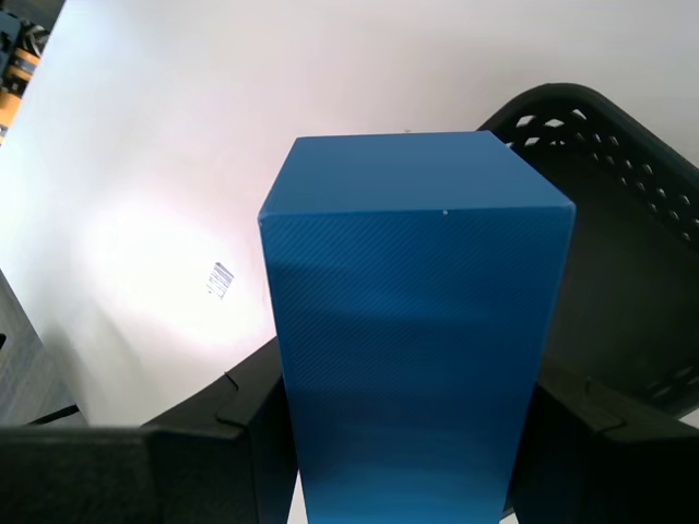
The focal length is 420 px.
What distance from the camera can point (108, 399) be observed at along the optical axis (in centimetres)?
40.2

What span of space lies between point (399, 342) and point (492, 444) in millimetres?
29

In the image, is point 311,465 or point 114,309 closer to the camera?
point 311,465

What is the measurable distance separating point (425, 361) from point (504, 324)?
1.4cm

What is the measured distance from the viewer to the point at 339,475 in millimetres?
82

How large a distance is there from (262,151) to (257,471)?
1.054 ft

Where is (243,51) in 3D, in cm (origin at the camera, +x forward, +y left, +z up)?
(38.3, 10.4, 19.5)

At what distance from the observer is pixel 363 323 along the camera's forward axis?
0.211 ft

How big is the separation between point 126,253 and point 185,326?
0.12m

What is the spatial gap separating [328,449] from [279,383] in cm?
1.8

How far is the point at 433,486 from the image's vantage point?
0.271ft

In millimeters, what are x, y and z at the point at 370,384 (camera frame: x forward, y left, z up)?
(70, -2, -20)

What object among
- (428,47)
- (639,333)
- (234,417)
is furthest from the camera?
(428,47)

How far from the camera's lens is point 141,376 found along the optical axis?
382 millimetres

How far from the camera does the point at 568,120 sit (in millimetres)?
196

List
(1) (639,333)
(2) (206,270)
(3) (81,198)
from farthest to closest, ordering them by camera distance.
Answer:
1. (3) (81,198)
2. (2) (206,270)
3. (1) (639,333)

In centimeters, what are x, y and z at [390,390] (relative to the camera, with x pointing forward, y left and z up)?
(7.1, -0.6, -2.1)

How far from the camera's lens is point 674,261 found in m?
0.20

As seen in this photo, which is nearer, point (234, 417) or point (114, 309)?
point (234, 417)

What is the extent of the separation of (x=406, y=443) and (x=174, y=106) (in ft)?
1.45

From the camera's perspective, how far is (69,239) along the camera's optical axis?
0.49 meters

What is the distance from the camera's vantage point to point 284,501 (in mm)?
78
